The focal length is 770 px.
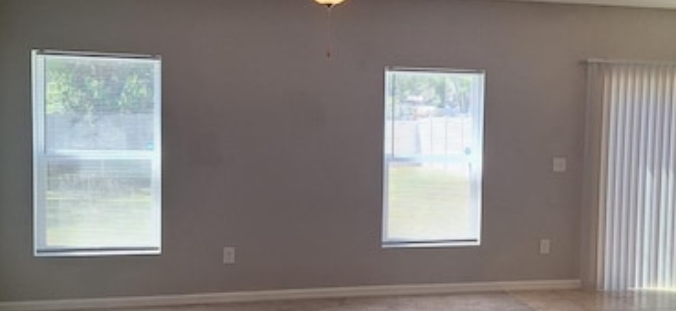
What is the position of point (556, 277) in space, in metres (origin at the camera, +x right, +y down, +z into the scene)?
(1.76, 0.99, 6.09)

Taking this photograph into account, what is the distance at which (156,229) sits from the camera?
18.5 feet

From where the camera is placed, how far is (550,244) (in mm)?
6062

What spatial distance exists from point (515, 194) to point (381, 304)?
1385mm

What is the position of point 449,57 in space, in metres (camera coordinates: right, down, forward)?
(0.85, -0.75, 5.83)

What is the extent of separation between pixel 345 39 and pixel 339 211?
1.27m

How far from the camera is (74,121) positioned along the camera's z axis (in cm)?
549

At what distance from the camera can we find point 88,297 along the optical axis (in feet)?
18.2

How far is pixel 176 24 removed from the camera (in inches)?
216

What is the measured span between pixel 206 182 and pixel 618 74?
328 cm

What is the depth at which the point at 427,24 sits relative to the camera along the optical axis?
5781 millimetres

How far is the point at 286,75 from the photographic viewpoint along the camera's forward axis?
563cm

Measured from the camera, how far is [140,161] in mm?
5569

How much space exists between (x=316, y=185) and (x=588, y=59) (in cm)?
236

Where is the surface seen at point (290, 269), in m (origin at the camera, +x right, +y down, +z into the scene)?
(-0.34, 0.84, 5.76)

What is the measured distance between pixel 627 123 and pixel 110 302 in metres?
4.09

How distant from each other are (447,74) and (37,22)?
2.86 meters

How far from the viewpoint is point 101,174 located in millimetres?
5539
